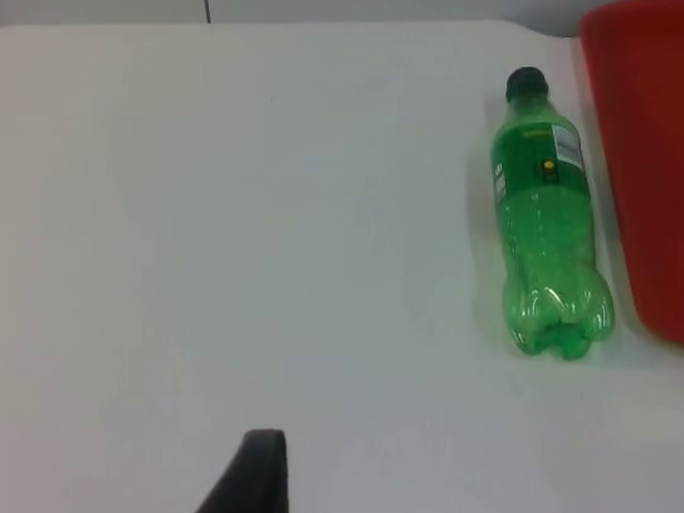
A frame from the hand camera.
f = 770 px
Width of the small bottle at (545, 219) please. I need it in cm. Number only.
5.8
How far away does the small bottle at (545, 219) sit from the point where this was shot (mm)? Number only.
481
